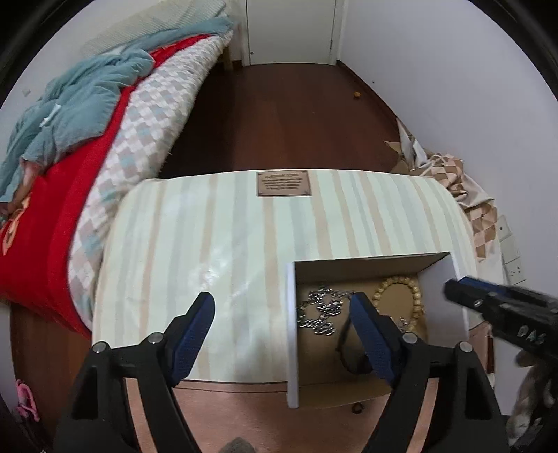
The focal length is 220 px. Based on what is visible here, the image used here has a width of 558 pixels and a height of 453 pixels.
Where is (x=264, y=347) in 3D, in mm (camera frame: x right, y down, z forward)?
(-17, 117, 204)

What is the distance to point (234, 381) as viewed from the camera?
18.6 cm

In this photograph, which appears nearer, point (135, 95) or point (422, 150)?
point (135, 95)

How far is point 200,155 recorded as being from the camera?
3.159 feet

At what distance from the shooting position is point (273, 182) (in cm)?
29.7

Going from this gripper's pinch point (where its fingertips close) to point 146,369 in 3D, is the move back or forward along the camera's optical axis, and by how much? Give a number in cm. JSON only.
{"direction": "back", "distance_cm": 8.0}

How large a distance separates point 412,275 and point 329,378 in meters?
0.16

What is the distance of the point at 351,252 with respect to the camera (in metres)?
0.25

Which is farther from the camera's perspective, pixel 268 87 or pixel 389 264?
pixel 268 87

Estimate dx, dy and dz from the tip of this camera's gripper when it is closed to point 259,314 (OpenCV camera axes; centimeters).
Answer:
(-2.2, 4.9, 8.9)

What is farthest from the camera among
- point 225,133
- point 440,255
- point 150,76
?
point 225,133

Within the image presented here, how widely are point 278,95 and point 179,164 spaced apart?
84.3 centimetres

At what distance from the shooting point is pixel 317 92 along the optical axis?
4.184 feet

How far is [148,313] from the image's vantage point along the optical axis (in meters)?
0.21

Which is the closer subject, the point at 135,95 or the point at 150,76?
the point at 135,95

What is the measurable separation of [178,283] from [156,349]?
187mm

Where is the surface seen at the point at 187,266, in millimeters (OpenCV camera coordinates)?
(-114, 36, 241)

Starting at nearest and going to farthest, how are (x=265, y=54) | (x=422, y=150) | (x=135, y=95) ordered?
(x=135, y=95), (x=422, y=150), (x=265, y=54)

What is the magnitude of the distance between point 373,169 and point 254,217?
888mm

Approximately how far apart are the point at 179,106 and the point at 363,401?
701mm

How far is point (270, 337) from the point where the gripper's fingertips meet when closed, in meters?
0.11

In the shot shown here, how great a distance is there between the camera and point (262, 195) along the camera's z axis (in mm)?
287

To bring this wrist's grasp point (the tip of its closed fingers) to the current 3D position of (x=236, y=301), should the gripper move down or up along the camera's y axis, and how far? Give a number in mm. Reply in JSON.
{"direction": "down", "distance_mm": 37}

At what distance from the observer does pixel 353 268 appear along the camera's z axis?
0.20 meters

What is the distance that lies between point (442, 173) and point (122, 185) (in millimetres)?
850

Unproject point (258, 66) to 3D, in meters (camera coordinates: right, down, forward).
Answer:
(-0.213, -1.633, 1.558)

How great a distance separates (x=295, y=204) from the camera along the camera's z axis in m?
0.28
